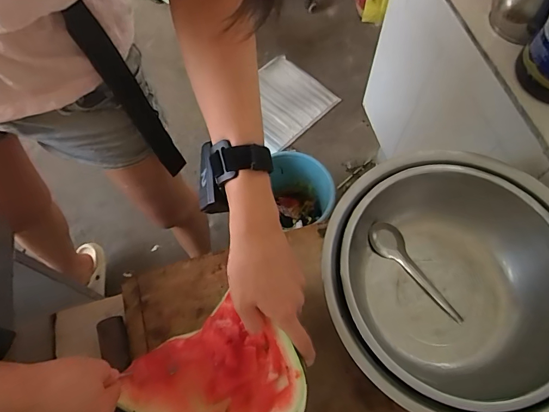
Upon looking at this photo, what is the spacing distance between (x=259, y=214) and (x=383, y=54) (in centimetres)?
78.7

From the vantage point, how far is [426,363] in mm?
441

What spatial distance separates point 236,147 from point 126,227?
3.395 feet

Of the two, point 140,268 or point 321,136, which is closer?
point 140,268

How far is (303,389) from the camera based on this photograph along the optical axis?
14.27 inches

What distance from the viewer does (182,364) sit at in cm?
46.0

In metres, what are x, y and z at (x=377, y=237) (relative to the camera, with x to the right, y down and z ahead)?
(0.146, 0.044, 0.514)

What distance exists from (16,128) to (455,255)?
587 millimetres

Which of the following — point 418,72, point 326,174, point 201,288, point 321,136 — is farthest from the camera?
point 321,136

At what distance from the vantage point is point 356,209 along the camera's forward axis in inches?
17.94

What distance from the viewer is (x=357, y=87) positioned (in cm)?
155.0

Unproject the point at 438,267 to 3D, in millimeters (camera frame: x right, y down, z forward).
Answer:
(235, 88, 516)

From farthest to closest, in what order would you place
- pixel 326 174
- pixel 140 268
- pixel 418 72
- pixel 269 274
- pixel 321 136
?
pixel 321 136 > pixel 140 268 > pixel 326 174 > pixel 418 72 > pixel 269 274

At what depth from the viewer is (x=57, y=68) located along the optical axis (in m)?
0.37

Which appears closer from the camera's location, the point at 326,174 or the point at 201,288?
the point at 201,288

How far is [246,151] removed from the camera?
1.061 ft

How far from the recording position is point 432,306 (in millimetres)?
492

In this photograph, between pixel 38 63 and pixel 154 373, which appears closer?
pixel 38 63

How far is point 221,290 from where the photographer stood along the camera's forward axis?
517 millimetres

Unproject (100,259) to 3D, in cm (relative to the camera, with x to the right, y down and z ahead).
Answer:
(-52.0, 16.2, 115.8)

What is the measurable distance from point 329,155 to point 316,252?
958mm

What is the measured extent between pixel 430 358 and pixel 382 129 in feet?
2.38

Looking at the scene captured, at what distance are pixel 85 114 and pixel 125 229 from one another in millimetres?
857
